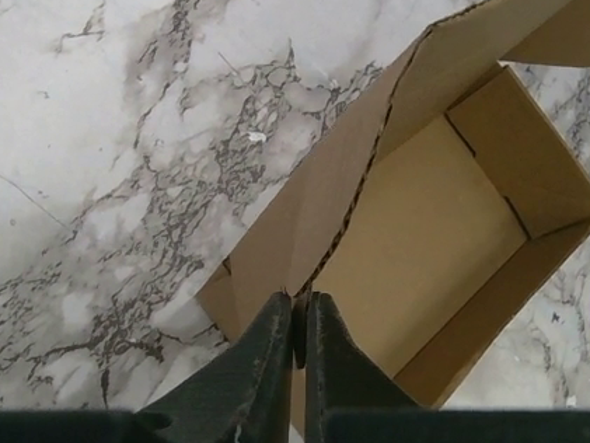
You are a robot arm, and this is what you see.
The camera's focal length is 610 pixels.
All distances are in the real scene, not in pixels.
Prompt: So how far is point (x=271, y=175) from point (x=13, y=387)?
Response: approximately 0.138 m

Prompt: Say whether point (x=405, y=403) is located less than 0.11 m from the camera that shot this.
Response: yes

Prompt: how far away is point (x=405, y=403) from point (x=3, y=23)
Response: approximately 0.247 m

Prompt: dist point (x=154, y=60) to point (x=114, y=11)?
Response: approximately 0.028 m

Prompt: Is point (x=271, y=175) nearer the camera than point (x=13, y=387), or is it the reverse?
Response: point (x=13, y=387)

